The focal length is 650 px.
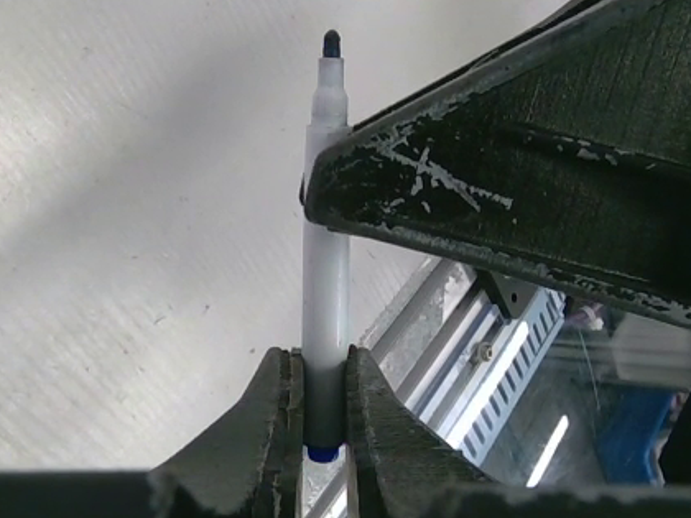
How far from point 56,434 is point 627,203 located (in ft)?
0.631

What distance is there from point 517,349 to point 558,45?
0.326 metres

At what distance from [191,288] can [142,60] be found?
8.8 cm

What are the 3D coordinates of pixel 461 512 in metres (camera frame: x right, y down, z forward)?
(0.007, 0.015, 0.039)

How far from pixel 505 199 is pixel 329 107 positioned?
1.45 inches

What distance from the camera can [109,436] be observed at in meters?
0.228

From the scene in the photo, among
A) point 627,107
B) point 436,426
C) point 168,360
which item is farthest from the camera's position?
point 436,426

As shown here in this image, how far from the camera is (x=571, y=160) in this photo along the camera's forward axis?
0.372ft

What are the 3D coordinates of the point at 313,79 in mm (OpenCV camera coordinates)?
(-15, -83, 301)

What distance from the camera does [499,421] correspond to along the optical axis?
40.2 centimetres

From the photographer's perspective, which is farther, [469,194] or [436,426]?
[436,426]

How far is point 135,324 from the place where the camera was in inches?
9.31

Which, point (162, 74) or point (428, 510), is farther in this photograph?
point (162, 74)

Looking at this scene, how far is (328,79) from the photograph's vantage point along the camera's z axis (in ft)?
0.413

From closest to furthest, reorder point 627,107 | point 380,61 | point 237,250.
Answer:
point 627,107, point 237,250, point 380,61

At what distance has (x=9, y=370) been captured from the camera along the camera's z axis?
20.6 centimetres

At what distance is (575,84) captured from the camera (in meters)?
0.111

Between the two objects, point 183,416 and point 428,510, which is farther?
point 183,416

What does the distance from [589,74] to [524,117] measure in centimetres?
1.3

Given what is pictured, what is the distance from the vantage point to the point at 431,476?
0.077 metres

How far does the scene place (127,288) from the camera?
23.5 cm

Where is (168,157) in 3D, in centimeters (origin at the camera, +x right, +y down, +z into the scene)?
(-6.8, -3.9, 24.9)

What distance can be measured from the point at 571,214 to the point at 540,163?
0.011m
